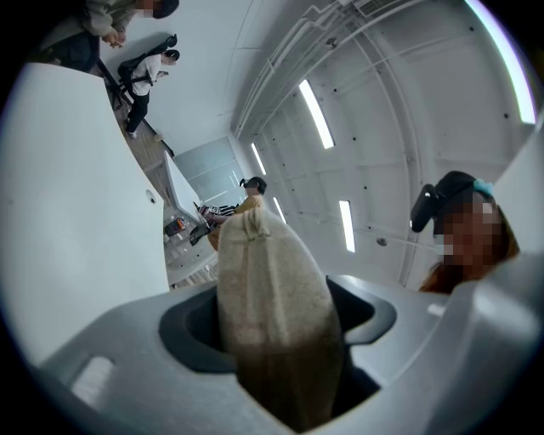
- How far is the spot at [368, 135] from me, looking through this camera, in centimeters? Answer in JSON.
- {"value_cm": 177.3}
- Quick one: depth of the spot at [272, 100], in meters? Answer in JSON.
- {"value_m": 2.820}
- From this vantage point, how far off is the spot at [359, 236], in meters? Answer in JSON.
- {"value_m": 3.027}
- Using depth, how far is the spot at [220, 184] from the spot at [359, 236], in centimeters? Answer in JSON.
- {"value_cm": 487.9}
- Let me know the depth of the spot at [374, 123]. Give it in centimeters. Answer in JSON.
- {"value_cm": 156.1}
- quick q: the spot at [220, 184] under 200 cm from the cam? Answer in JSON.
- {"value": false}
